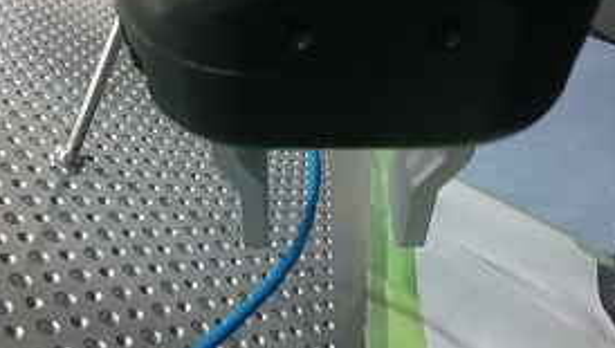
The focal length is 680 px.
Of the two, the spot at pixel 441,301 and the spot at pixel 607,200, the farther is the spot at pixel 607,200.
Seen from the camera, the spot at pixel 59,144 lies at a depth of 397 millimetres.
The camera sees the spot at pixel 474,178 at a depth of 938 millimetres.
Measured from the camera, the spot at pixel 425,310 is 453 millimetres away.
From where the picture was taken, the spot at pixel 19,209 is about 325 millimetres away.
